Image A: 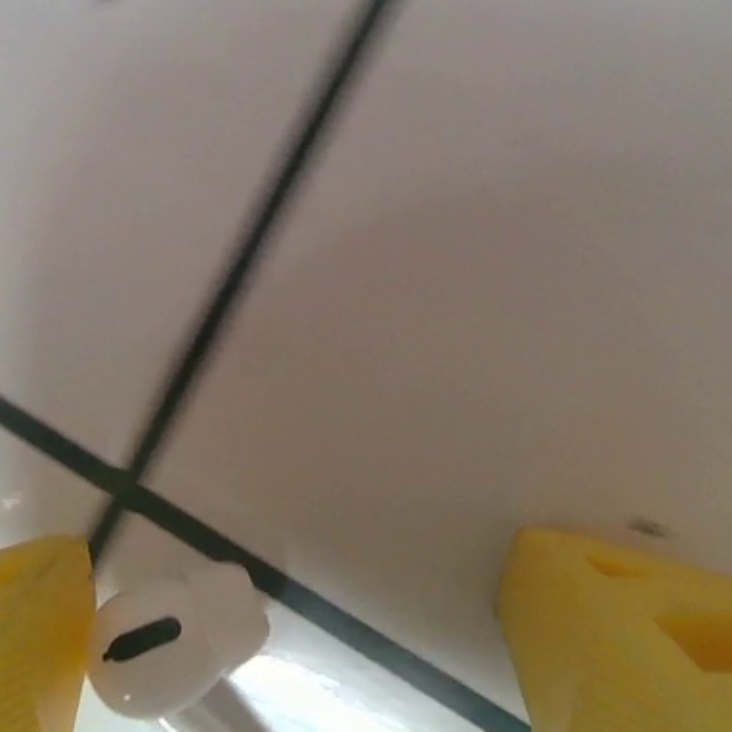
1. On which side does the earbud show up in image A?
left
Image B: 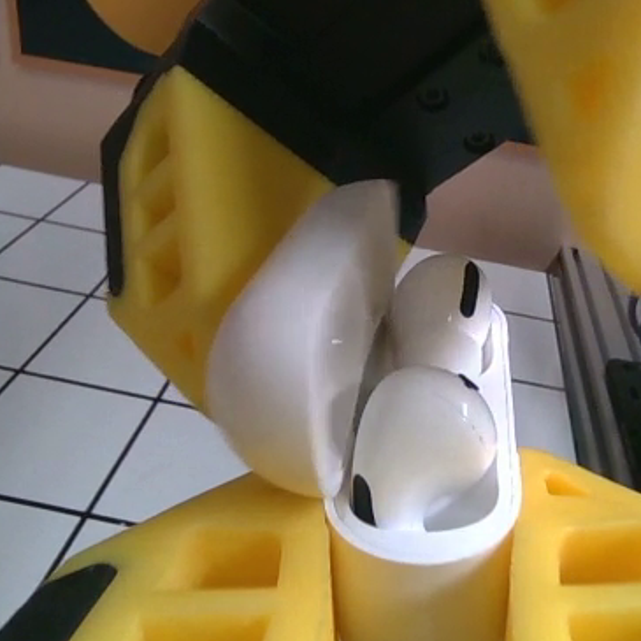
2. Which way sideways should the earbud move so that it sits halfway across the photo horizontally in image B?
left
